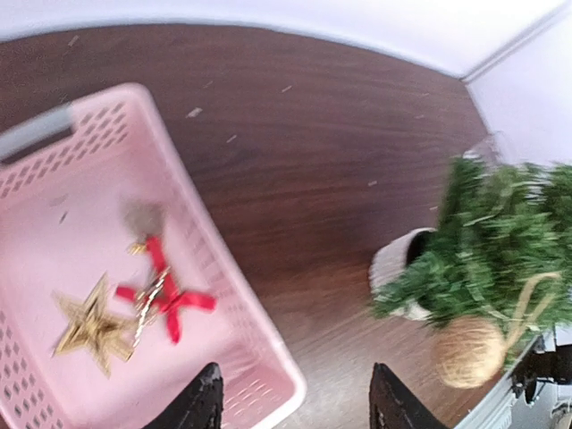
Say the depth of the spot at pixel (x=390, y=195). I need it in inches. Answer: Somewhere near 16.4 inches.
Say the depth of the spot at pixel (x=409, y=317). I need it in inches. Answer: Somewhere near 14.7 inches.
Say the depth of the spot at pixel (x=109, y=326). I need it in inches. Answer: Somewhere near 8.9 inches.
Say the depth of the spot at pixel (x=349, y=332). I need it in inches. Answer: Somewhere near 13.0 inches.
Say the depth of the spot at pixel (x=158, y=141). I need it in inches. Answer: Somewhere near 8.4 inches.
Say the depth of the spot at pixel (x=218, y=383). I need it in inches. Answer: Somewhere near 3.5 inches.
